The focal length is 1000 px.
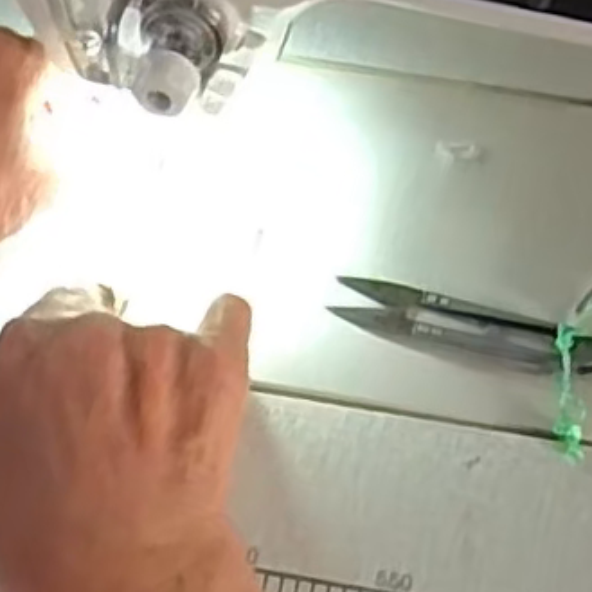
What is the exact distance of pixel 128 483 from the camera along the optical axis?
0.28 m

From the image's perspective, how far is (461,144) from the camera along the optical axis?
43.6 cm

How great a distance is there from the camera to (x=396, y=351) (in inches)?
14.69

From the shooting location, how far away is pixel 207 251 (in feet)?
1.29

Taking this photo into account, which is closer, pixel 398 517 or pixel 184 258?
pixel 398 517

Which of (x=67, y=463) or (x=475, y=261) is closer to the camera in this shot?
(x=67, y=463)

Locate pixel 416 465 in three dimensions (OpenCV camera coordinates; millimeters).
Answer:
(42, 59, 346)

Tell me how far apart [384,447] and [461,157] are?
5.73 inches

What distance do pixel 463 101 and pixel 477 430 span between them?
0.17 metres

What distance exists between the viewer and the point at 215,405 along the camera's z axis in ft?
0.99

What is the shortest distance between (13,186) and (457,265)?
0.568 feet

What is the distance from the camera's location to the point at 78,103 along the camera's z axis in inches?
15.86

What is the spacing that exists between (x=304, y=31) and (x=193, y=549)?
27.9 centimetres

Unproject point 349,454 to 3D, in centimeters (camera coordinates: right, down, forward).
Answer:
(1.9, 5.5, 34.7)

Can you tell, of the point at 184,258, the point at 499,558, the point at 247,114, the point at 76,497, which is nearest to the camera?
the point at 76,497

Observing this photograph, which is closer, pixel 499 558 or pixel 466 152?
pixel 499 558

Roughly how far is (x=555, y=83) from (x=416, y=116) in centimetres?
6.9

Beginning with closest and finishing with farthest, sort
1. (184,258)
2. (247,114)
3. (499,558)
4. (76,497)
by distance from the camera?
1. (76,497)
2. (499,558)
3. (184,258)
4. (247,114)

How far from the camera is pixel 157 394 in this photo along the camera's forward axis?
0.30m

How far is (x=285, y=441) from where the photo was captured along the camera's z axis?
34.8 centimetres

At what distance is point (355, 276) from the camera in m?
0.39

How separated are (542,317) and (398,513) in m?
0.10

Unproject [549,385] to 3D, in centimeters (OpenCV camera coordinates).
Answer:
(9.2, 3.3, 36.2)
